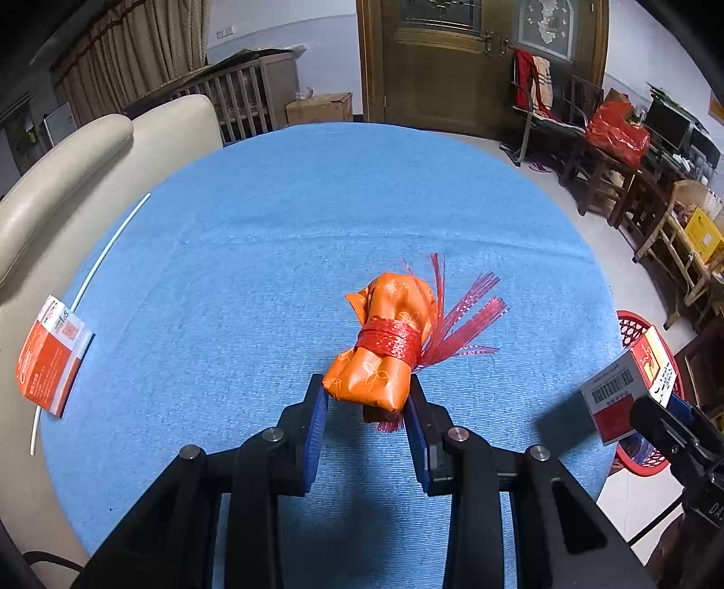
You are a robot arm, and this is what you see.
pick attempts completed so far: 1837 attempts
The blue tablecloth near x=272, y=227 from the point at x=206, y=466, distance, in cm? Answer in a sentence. The actual distance between the blue tablecloth near x=272, y=227 and the point at x=206, y=466 is close to 29.1 cm.
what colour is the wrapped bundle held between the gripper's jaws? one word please orange
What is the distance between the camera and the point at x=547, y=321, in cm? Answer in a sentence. The point at x=547, y=321 lies at roughly 20.4 cm from the camera.
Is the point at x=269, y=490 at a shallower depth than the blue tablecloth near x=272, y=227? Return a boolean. true
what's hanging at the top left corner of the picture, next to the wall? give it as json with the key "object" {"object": "curtain"}
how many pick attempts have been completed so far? 1837 pick attempts have been completed so far.
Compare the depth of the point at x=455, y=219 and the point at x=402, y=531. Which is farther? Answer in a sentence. Depth comparison of the point at x=455, y=219 and the point at x=402, y=531: the farther is the point at x=455, y=219.
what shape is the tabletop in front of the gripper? the tabletop is rounded.
